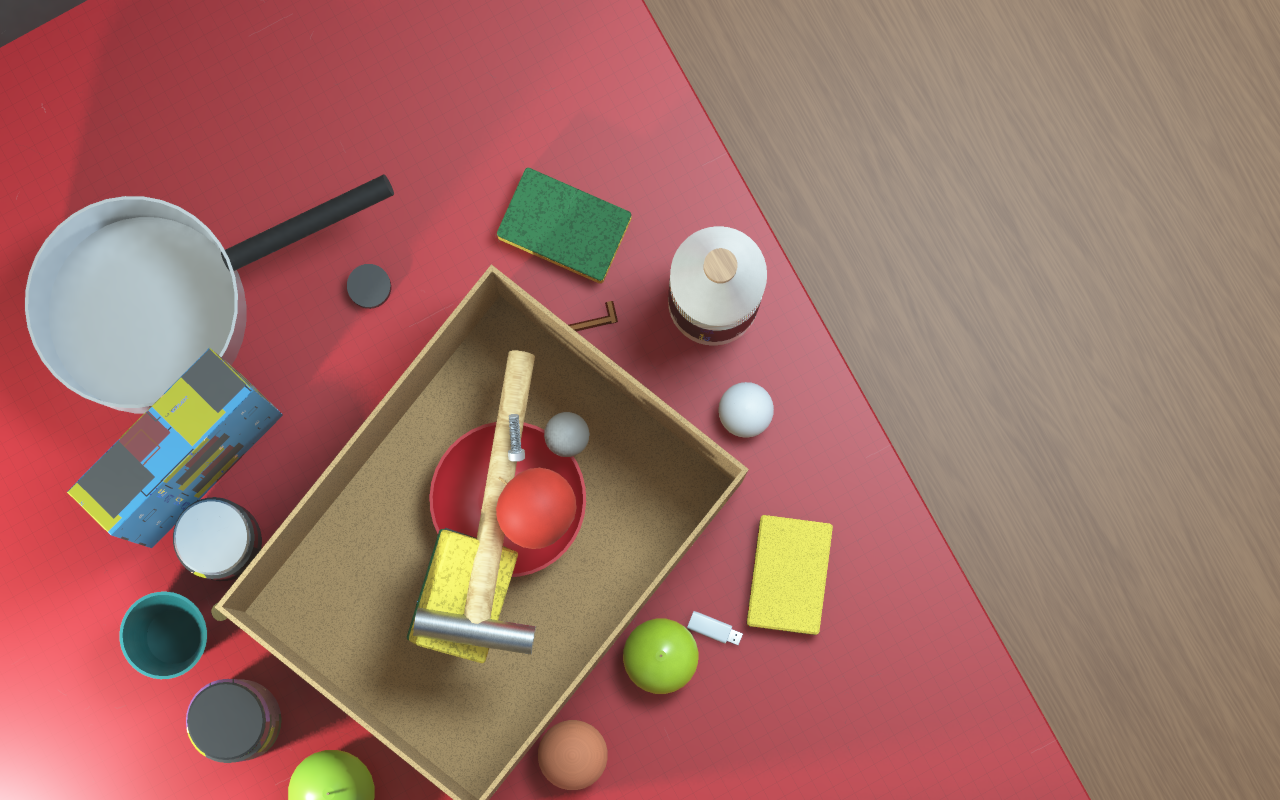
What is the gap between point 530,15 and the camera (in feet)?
12.597

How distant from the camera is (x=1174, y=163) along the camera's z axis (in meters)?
4.584

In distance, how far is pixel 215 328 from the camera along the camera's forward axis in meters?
3.811

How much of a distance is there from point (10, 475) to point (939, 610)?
2.966ft

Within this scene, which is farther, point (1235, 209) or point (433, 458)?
point (1235, 209)

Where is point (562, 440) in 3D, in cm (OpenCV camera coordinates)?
(-7.3, 3.8, 372.1)

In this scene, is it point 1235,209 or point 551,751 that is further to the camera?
point 1235,209

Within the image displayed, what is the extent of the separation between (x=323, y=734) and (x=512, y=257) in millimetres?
494

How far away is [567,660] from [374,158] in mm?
521

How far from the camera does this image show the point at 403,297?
381.8 centimetres

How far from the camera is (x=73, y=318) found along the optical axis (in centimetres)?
381.2

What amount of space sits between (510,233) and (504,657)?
1.335 feet

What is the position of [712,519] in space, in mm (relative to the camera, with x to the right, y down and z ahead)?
(70, 115, 3785)

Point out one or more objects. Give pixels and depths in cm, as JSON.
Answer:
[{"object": "pot", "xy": [150, 292], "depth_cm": 381.4}, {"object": "ball", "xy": [572, 755], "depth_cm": 371.8}]

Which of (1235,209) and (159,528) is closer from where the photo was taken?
(159,528)

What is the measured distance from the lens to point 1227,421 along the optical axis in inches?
179.59

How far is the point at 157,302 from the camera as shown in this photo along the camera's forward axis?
3.813 m

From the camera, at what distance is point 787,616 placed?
12.369ft
